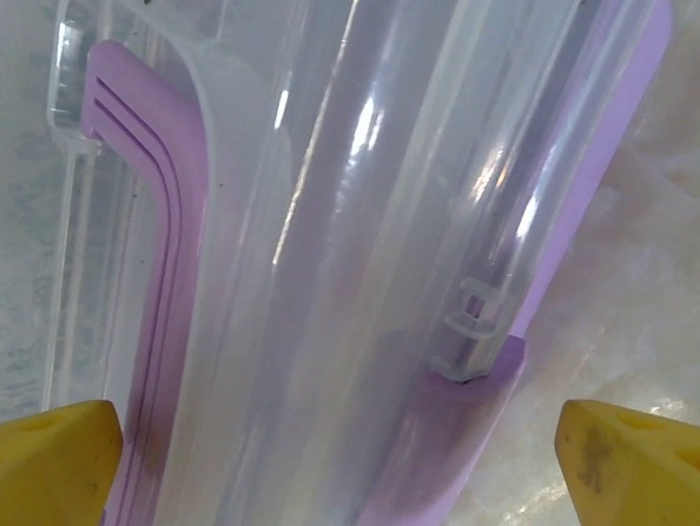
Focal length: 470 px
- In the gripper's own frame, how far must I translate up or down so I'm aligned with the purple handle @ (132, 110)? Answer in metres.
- 0.058 metres up
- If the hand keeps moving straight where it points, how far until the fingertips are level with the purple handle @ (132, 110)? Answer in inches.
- about 0.9 inches
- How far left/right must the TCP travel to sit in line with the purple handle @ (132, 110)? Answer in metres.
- 0.039 metres to the left
